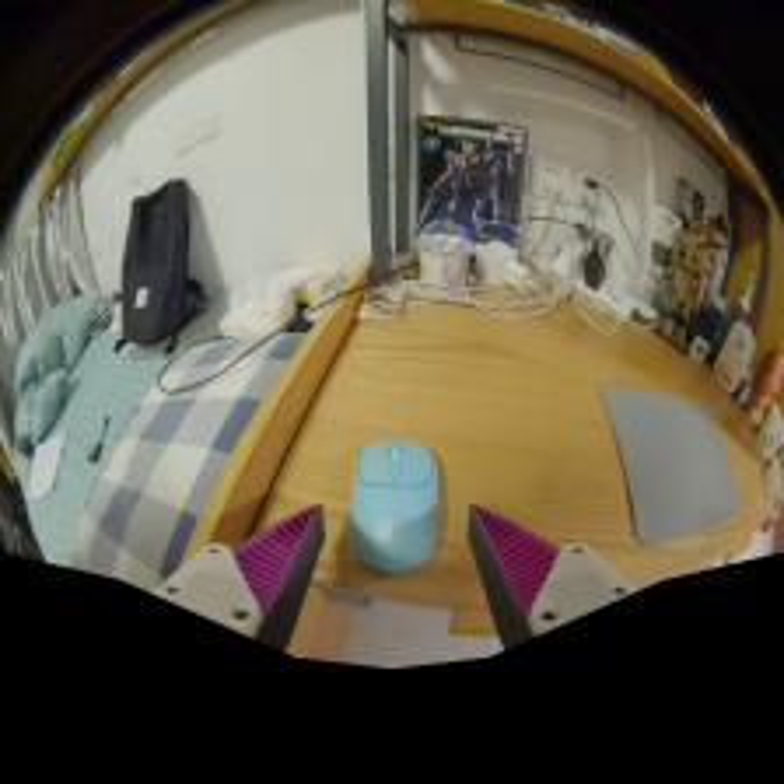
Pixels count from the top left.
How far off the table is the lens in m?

It's 0.231 metres up.

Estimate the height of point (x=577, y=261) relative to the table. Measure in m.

It's 0.076 metres up.

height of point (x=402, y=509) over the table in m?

Its height is 0.033 metres.

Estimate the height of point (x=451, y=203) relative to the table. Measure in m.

It's 0.128 metres up.

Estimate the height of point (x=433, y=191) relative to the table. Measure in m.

Its height is 0.150 metres.

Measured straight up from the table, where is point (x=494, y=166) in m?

Its height is 0.212 metres.

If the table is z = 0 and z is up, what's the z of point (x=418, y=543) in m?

Its height is 0.026 metres.

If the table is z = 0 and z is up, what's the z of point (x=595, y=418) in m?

It's 0.000 metres up.

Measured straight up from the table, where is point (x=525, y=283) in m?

It's 0.025 metres up.

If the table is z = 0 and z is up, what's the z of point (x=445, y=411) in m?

It's 0.000 metres up.

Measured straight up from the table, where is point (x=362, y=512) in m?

It's 0.030 metres up.

